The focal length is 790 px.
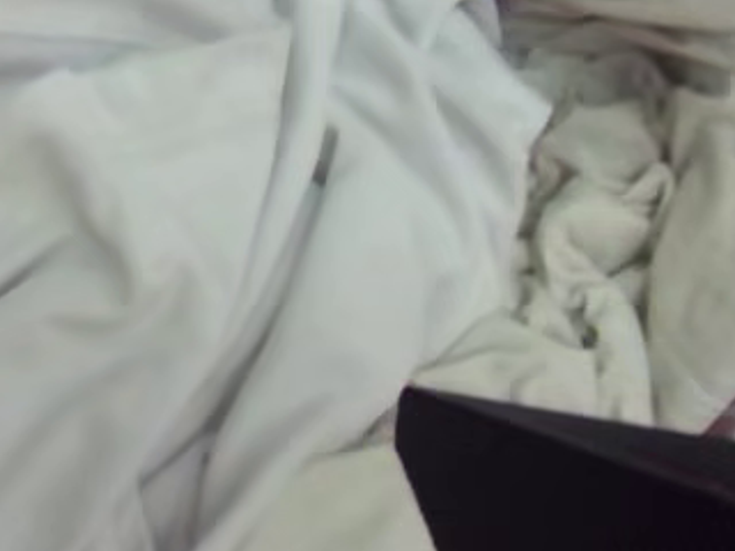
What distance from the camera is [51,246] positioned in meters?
0.221

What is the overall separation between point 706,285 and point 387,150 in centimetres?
12.7

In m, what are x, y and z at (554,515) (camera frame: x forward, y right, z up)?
(0.080, 0.021, -0.025)

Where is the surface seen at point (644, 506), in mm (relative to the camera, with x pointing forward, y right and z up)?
(67, 26, -21)

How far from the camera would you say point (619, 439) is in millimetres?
78

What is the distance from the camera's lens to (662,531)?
6.5cm

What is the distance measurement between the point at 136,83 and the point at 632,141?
17.8 centimetres

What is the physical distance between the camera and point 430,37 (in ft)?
0.961

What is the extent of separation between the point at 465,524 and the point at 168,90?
180mm

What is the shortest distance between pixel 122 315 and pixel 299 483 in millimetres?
69

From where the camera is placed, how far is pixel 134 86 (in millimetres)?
232

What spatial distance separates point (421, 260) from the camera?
269 mm

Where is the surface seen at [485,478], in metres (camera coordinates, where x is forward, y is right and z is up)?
(0.094, 0.015, -0.025)

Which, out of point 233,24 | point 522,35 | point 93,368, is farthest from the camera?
point 522,35

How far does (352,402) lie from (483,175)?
0.099 m

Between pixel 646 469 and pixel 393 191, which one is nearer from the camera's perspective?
pixel 646 469

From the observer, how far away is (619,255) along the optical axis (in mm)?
281

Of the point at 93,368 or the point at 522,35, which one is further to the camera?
the point at 522,35

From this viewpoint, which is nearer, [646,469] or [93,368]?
[646,469]

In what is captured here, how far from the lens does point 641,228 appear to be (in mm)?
280

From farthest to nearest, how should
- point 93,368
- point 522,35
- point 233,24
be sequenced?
point 522,35, point 233,24, point 93,368

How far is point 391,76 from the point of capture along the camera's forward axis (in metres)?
0.292

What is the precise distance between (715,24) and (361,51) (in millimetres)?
134
